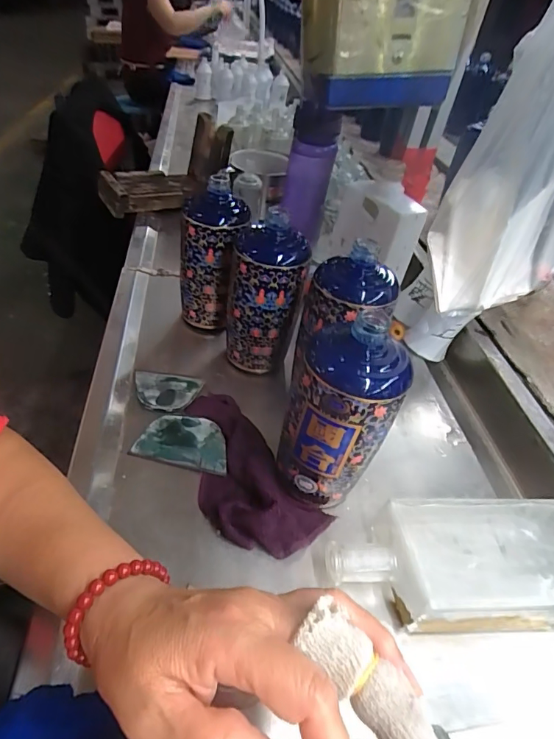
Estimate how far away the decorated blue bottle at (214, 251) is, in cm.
55.5
